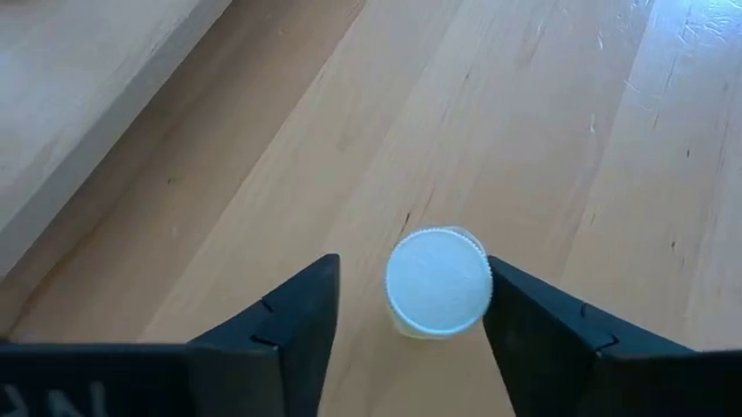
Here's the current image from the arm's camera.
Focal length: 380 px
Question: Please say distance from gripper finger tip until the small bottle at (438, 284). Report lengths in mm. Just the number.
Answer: 18

